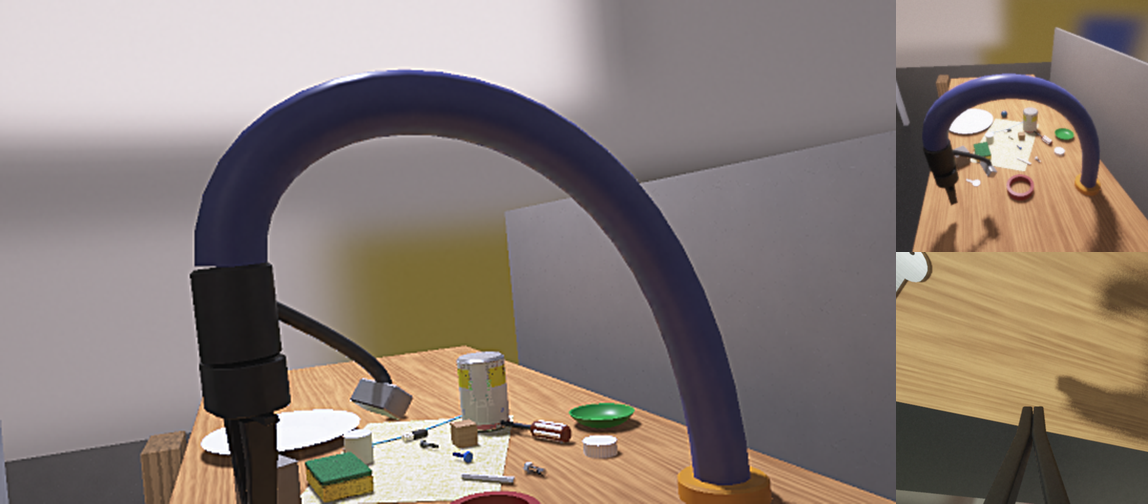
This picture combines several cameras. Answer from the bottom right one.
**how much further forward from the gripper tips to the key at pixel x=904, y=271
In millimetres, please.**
approx. 62 mm

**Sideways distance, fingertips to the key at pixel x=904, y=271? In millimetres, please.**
left: 93 mm

